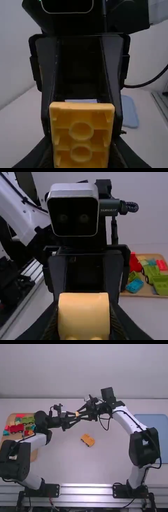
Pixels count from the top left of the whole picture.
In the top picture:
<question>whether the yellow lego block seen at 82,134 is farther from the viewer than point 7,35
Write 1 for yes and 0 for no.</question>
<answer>0</answer>
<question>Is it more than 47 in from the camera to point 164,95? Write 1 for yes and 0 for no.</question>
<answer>0</answer>
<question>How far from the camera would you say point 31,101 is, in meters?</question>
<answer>0.611</answer>
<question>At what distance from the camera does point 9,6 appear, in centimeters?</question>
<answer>51.2</answer>
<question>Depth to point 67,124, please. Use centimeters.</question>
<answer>6.9</answer>
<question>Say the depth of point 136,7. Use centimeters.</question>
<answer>18.3</answer>
